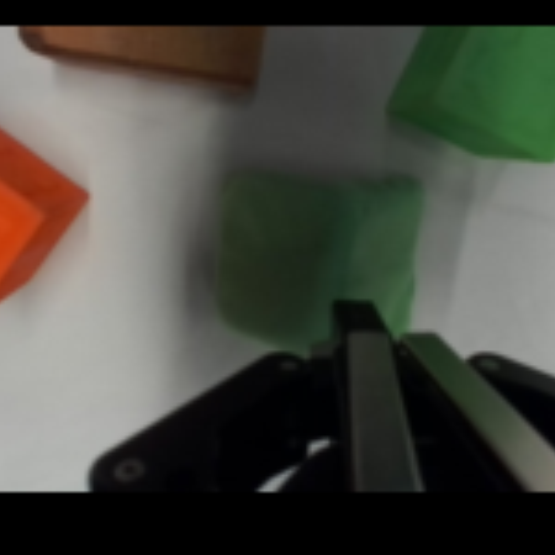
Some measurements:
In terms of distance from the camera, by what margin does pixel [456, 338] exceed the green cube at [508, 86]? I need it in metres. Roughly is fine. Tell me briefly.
0.08 m, approximately.
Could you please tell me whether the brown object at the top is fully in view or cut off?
It is cut off by the top edge of the picture.
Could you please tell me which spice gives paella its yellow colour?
Saffron
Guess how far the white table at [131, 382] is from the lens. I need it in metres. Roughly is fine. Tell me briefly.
0.24 m or so.
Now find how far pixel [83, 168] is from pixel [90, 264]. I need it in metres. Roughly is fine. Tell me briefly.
Best guess: 0.05 m.
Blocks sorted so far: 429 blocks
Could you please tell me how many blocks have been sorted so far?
429 blocks
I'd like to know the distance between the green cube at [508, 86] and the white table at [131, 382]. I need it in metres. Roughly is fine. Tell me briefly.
Straight line: 0.22 m.
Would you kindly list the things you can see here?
I can see a black gripper, two green block-like objects, an orange block-like object and a brown object on a pale surface.
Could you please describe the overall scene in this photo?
A black gripper reaches in from the bottom of the view over a pale, whitish surface. Several coloured objects lie around it, including a dark green block-like item near the middle, a brighter green one at the upper right, an orange one at the left and a brown one at the top. The picture is somewhat blurry, with black bands along the top and bottom.
